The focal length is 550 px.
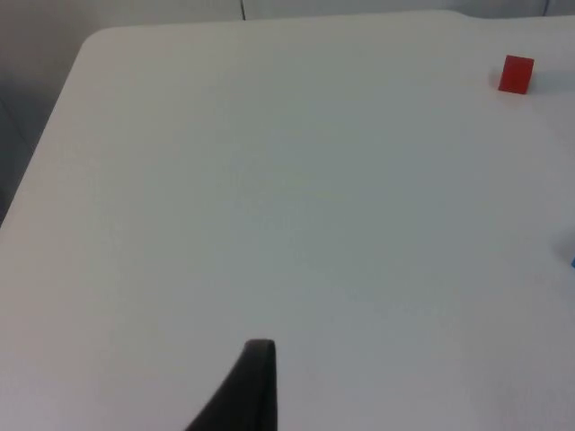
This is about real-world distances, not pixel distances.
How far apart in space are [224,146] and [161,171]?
0.232 feet

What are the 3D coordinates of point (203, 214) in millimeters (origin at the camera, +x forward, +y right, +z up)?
(524, -83, 11)

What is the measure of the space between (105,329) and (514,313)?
328mm

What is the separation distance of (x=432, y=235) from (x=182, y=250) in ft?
0.74

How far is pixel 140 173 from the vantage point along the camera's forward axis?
565mm

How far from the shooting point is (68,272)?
0.49 metres

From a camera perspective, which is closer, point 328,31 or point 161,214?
point 161,214

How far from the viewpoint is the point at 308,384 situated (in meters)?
0.41

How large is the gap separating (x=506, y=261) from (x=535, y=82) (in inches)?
10.14

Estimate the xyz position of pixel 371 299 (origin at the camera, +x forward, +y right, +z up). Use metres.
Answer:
(0.454, 0.066, -0.061)

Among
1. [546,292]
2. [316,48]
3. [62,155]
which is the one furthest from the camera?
[316,48]

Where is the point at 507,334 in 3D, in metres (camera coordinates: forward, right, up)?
(0.429, 0.167, -0.084)

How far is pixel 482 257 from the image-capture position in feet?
1.56

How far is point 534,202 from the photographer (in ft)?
1.68

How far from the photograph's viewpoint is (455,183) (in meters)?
0.53

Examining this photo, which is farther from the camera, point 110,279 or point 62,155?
point 62,155

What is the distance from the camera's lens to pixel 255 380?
0.09m

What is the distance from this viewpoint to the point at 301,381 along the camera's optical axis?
414mm

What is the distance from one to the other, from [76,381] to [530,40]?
2.024ft

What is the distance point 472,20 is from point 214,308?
50.6 cm

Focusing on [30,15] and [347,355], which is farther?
[30,15]

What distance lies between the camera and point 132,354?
43.6 cm

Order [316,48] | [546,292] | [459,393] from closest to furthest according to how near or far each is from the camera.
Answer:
[459,393], [546,292], [316,48]
